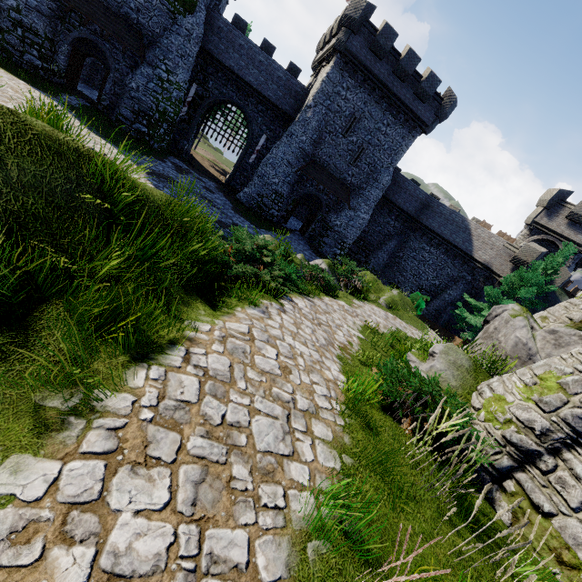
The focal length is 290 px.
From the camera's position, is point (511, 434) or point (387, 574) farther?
point (511, 434)

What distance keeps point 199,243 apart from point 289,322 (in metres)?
2.37

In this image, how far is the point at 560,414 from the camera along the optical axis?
4828 mm

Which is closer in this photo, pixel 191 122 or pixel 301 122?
pixel 301 122

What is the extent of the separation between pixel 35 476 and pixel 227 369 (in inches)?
74.7

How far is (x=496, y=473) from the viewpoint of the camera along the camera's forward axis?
5160 millimetres

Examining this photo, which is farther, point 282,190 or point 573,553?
point 282,190

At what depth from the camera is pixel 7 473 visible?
1.87m

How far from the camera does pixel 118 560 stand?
5.94ft

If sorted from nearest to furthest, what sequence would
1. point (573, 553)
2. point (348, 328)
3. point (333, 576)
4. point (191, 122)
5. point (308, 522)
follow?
point (333, 576), point (308, 522), point (573, 553), point (348, 328), point (191, 122)

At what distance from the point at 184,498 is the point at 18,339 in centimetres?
198

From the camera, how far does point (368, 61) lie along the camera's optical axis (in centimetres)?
2283

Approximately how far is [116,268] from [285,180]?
24203 mm

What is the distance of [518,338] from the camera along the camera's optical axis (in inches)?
280

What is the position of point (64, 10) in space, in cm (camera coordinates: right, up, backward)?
(-1542, 1907, -1978)

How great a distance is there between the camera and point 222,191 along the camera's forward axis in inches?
1011

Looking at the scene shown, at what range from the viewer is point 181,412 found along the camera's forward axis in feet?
9.07

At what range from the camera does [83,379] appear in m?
2.62

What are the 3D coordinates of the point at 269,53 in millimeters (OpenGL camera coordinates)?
(-2039, 22690, -27766)

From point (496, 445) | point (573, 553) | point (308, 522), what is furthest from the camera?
point (496, 445)

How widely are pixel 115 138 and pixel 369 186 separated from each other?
828 inches

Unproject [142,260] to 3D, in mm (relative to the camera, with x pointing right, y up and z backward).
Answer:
(-2068, 424, -4047)

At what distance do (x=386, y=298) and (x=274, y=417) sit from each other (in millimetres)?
13872
